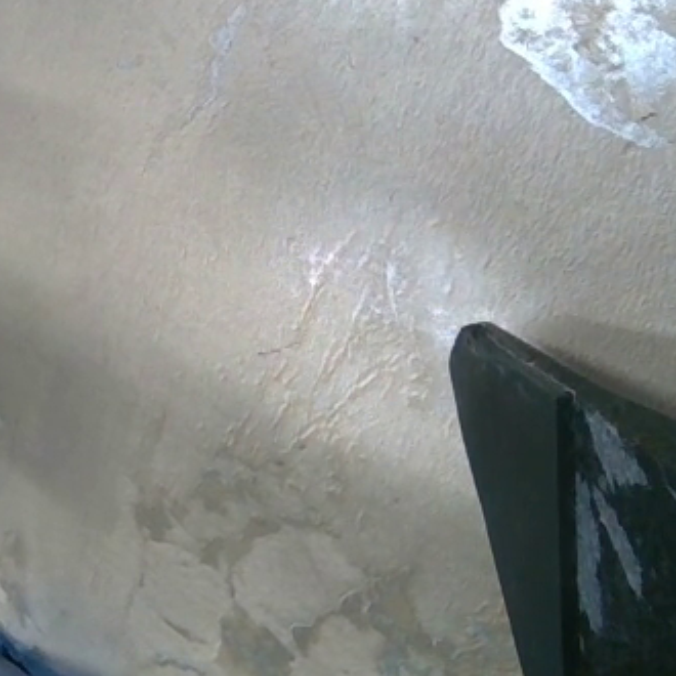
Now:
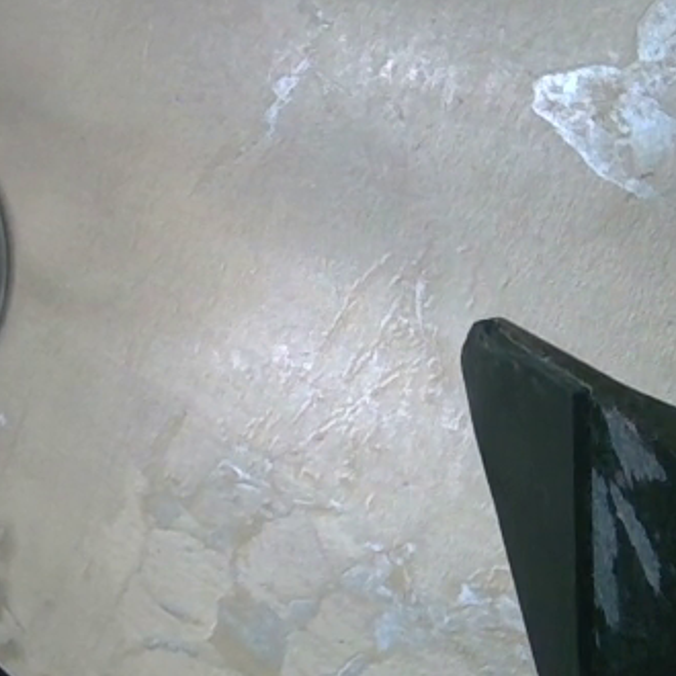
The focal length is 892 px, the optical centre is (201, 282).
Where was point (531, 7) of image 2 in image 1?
out of view
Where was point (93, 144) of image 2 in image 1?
[43, 123]
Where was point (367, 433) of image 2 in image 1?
[350, 441]
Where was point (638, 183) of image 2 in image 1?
[637, 128]
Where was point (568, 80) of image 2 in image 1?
[541, 1]
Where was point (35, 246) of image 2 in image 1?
[5, 238]
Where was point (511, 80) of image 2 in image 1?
[472, 8]
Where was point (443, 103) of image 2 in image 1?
[396, 44]
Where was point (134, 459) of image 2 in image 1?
[122, 466]
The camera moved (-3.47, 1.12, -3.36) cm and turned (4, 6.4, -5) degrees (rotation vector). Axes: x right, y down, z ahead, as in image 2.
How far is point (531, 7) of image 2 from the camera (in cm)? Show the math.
Same point in image 1: out of view, so can't triangulate
Depth by eye ≈ 18.6 cm
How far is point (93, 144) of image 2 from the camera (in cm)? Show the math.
Same point in image 1: (43, 123)
Lens distortion: small
Corrected for the turn = (43, 123) rotated by (-4, -6.4, 5) degrees = (-48, 166)
Shift in x = -48 - 93 = -141 px
Pixels from centre = -48 - 201 = -249 px
Depth = (focal length * move right - pixels from centre * move ahead) / shift = (892 * (-3.47) - (-249) * (-3.36)) / (-141) = (-3095.24 - 836.64) / (-141) = -3931.88 / (-141) = 27.9 cm
